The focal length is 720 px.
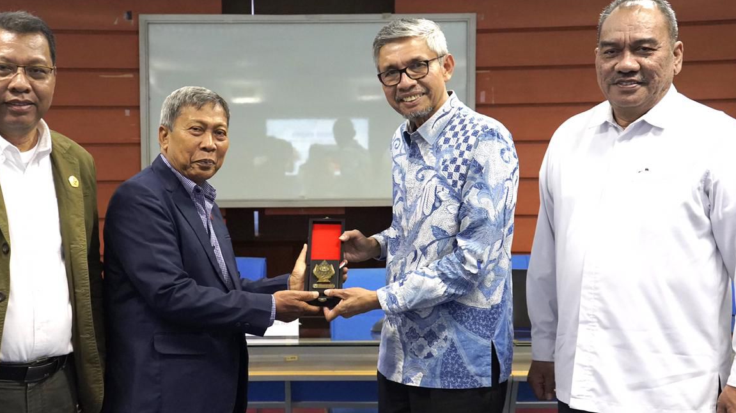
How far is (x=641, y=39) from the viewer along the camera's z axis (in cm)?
166

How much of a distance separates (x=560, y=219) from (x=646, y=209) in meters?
0.21

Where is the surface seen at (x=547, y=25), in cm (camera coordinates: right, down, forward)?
(134, -137, 555)

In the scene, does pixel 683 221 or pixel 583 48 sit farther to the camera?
pixel 583 48

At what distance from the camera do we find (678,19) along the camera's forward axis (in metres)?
5.41

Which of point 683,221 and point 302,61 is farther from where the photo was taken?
point 302,61

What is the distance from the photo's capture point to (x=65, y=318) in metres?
1.71

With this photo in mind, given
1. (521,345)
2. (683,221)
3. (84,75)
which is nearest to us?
(683,221)

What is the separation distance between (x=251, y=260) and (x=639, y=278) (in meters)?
2.85

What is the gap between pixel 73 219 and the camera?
1.75 meters

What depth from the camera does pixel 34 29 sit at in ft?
5.49

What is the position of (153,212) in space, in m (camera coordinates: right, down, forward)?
(-0.54, 0.02, 1.80)

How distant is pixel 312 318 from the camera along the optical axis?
2.97 m

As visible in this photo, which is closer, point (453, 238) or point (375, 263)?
point (453, 238)

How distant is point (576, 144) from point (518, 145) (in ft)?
12.7

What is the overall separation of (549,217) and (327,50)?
404cm

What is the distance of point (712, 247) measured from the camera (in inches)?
64.6

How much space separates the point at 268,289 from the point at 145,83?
3.68 metres

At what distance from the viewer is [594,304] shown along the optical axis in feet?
5.55

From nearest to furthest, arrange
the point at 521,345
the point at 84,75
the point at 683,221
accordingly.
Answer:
the point at 683,221 → the point at 521,345 → the point at 84,75

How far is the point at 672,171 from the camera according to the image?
5.41 feet

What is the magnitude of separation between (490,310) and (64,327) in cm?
105

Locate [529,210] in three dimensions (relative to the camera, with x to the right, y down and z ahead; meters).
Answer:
(1.24, 0.04, 5.61)
